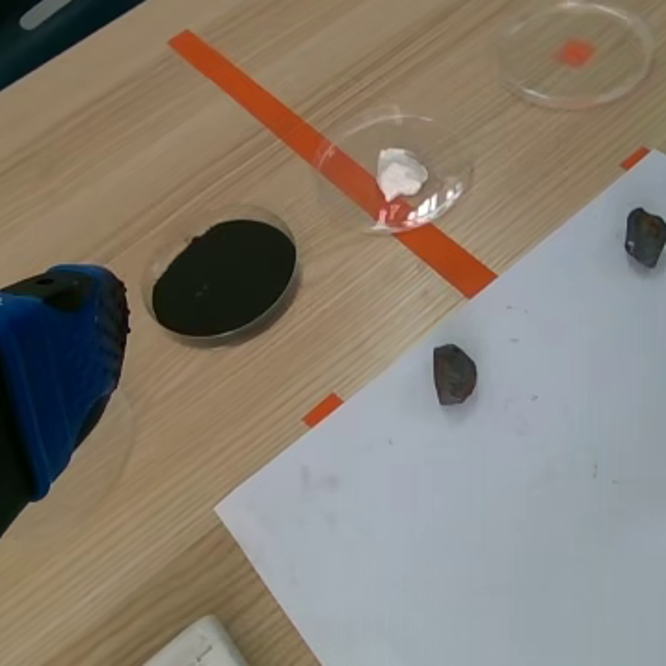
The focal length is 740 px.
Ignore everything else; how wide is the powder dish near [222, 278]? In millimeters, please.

Around 91 mm

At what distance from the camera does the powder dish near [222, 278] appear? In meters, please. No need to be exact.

Around 0.41 m

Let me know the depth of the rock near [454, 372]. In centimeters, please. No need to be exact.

Around 33 cm

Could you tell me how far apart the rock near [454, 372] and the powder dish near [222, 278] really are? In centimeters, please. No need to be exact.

Around 15 cm

